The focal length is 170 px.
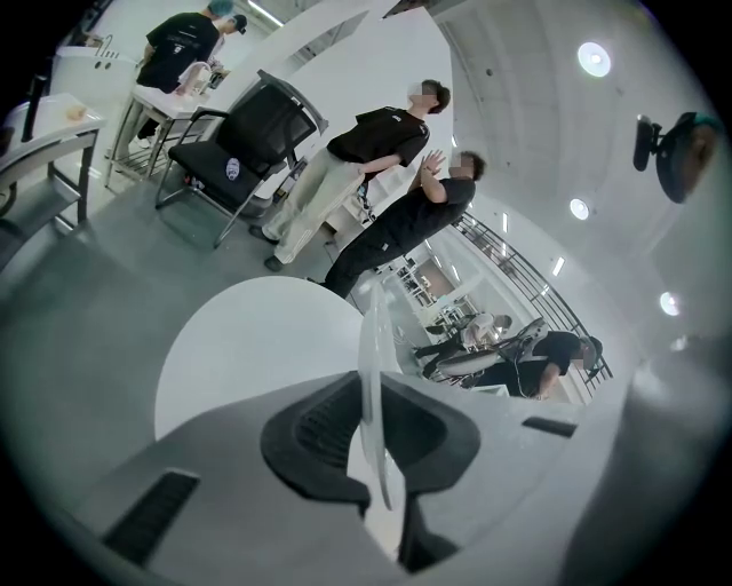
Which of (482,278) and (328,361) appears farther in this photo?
(482,278)

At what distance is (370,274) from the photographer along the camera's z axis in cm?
361.5

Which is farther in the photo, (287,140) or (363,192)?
(363,192)

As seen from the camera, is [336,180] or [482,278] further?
[482,278]

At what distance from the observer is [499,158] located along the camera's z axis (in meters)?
4.042

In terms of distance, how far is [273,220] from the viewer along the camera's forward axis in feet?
4.310

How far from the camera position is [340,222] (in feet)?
9.913

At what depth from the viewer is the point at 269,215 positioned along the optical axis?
1646 millimetres

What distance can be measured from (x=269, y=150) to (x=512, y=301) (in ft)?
18.069

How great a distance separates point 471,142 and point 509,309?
5967mm

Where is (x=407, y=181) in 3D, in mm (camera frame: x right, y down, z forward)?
(754, -1872, 2680)

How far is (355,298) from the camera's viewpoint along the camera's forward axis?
230.4cm

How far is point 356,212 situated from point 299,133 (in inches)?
62.39

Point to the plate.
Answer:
(374, 379)

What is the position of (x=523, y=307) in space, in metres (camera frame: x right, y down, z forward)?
(4.127, 0.489, 3.538)

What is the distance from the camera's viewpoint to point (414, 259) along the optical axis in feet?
19.212

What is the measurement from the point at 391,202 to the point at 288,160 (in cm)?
216.6

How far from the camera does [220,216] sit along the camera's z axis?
1.067 meters
